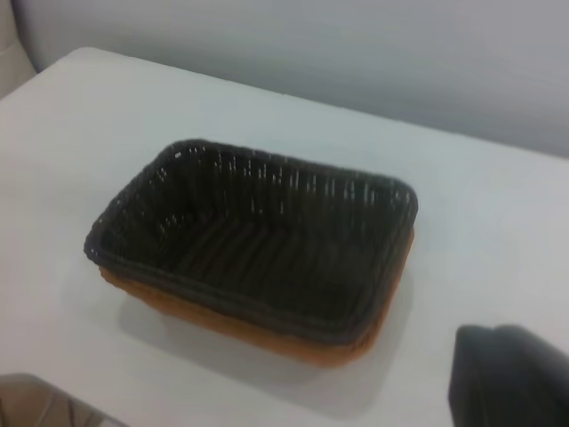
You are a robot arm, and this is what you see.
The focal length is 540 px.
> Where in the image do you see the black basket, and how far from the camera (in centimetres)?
(258, 239), 64.9 cm
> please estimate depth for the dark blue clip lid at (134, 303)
Not in frame
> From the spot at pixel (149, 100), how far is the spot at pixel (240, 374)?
52.1 cm
